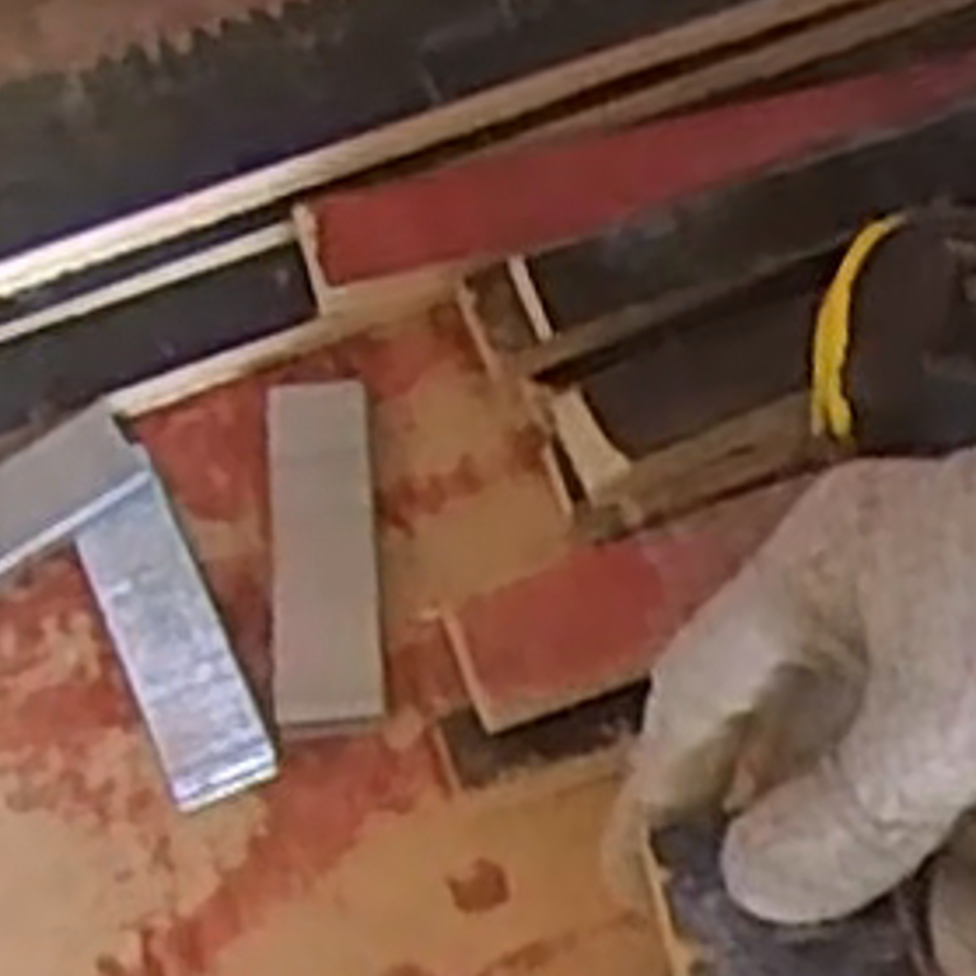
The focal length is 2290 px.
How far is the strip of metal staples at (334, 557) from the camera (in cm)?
58.8
